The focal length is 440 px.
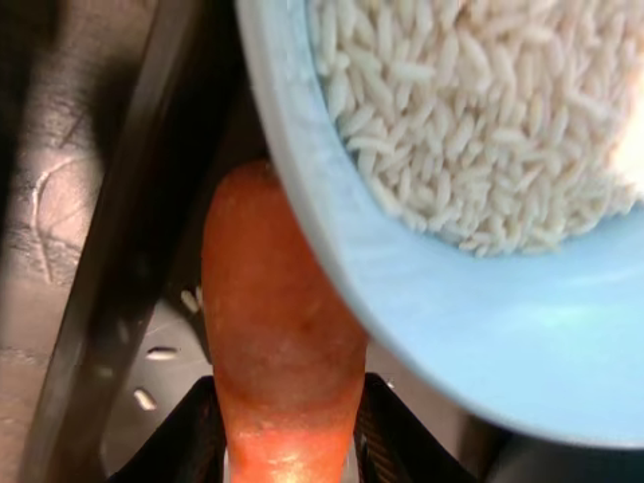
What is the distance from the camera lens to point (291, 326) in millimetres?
72

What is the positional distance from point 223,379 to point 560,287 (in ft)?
0.209

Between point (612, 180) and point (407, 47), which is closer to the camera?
point (407, 47)

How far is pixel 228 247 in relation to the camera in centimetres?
7.1

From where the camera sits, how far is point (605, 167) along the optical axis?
0.082m

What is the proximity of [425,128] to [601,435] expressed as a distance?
0.155 feet

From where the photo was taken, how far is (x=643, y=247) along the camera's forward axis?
3.48 inches

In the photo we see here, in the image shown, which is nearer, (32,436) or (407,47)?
(407,47)

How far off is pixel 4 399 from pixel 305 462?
7.3 cm

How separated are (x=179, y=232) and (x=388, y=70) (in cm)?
5.0

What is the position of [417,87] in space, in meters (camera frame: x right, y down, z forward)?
(0.014, -0.022, 0.064)

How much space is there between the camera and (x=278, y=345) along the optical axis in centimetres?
7.3

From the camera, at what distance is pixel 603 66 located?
73 millimetres

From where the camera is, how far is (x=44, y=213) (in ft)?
0.261

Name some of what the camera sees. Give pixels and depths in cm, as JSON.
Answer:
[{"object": "small orange carrot", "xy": [281, 334], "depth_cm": 7.3}, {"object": "pale blue bowl", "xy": [502, 334], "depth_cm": 6.8}]

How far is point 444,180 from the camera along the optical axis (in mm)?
71

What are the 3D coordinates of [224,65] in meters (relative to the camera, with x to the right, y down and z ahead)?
(-0.017, -0.030, 0.074)
